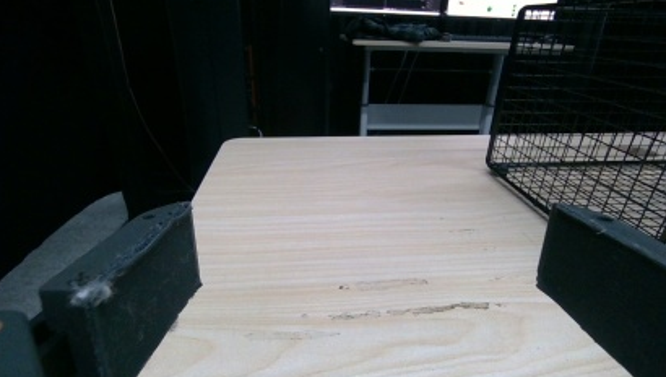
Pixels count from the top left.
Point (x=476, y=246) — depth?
Approx. 263 mm

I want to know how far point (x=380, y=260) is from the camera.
Approx. 246 mm

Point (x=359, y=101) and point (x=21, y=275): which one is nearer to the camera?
Point (x=21, y=275)

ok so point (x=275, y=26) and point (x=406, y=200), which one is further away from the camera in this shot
Point (x=275, y=26)

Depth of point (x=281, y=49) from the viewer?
Approx. 1677 mm

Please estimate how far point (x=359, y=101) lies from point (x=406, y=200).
Approx. 1716 mm

